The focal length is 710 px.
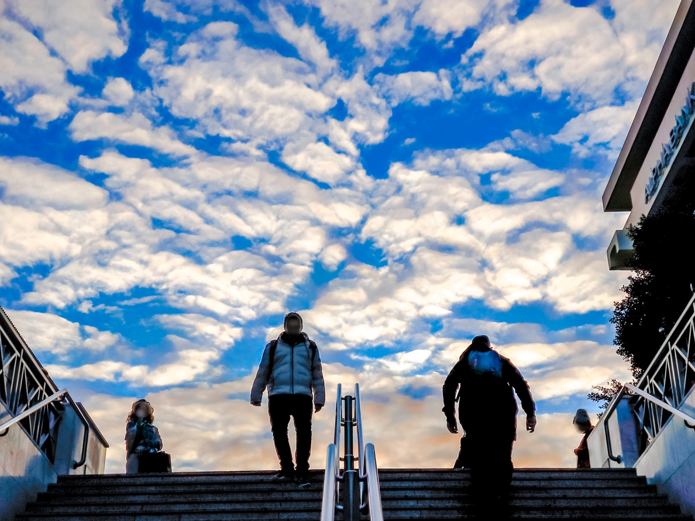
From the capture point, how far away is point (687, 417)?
22.4 ft

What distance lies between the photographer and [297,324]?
805cm

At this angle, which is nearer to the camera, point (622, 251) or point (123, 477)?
point (123, 477)

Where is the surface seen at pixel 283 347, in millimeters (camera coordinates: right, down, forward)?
(-717, 969, 7969)

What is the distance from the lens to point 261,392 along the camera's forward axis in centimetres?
784

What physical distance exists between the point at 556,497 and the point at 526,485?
0.37m

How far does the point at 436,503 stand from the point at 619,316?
8.69m

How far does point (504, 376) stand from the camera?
6.99 m

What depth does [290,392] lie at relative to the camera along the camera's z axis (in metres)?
7.63

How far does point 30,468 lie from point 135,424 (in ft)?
6.95

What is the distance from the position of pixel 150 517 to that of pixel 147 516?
0.04m

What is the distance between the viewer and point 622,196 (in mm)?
26320

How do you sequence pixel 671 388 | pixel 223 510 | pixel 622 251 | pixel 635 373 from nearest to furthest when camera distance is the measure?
pixel 223 510, pixel 671 388, pixel 635 373, pixel 622 251

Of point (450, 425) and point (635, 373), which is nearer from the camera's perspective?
point (450, 425)

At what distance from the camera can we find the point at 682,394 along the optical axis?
300 inches

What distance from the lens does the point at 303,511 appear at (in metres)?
6.63

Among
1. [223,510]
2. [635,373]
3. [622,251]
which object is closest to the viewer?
[223,510]

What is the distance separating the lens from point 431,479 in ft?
24.4

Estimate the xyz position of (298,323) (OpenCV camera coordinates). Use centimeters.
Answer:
(-55, 71, 808)

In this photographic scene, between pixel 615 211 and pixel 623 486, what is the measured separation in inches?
853

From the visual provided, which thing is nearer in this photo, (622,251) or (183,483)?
(183,483)

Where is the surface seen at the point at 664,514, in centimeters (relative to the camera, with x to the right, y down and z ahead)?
(303, 242, 680)

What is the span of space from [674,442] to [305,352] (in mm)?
3967
